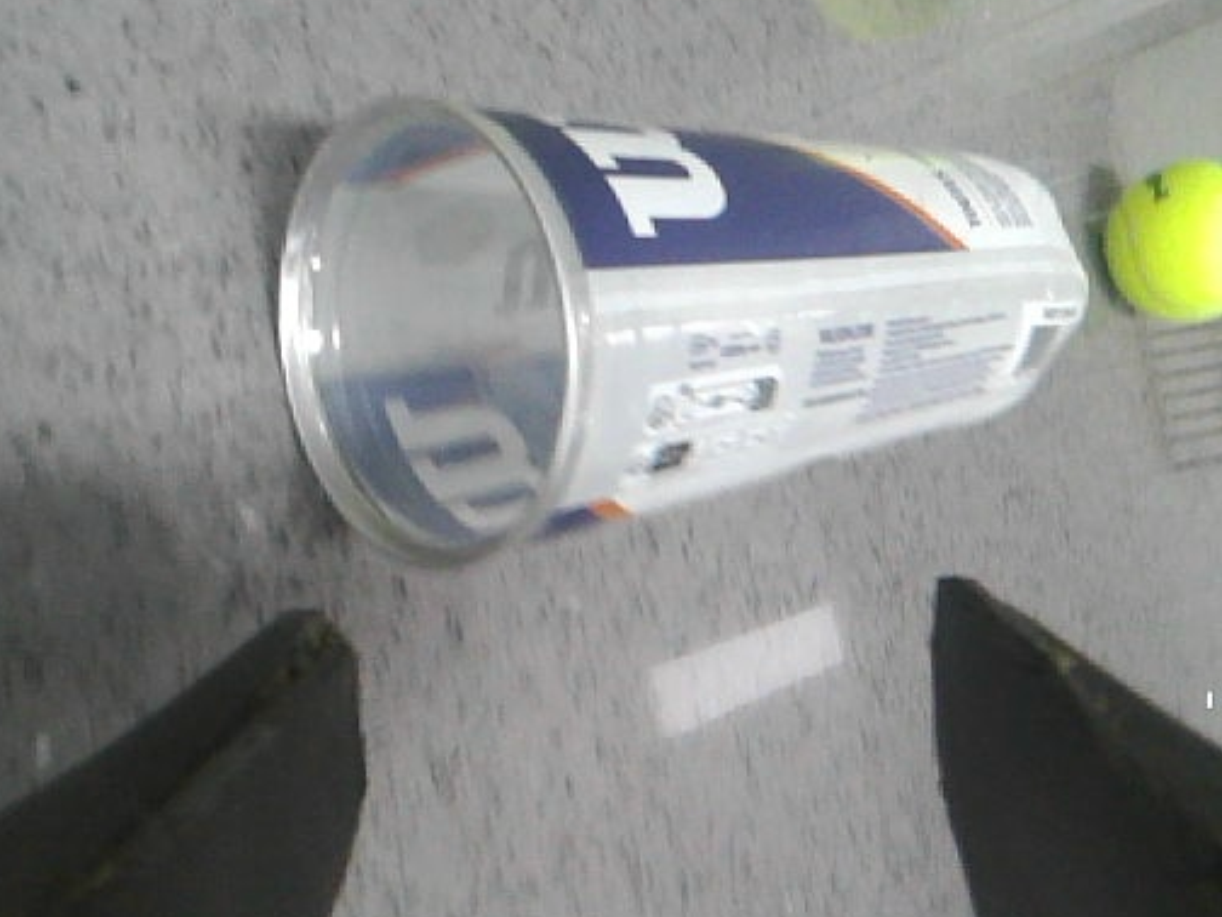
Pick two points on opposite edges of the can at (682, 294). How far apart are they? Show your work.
Physical size ≈ 6.8 cm
Opposite edges: (662, 505), (699, 131)
Size in the image = √((699 - 662)² + (505 - 131)²) = 376 px
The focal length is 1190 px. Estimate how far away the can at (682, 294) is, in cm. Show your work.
Distance from the camera = focal length × physical size / size in the image = 1190 × 6.8 / 376 = 21.5 cm
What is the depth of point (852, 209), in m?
0.23
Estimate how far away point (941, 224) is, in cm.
25.3
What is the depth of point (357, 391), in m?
0.22
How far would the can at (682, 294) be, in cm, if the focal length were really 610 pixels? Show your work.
Distance from the camera = focal length × physical size / size in the image = 610 × 6.8 / 376 = 11.0 cm
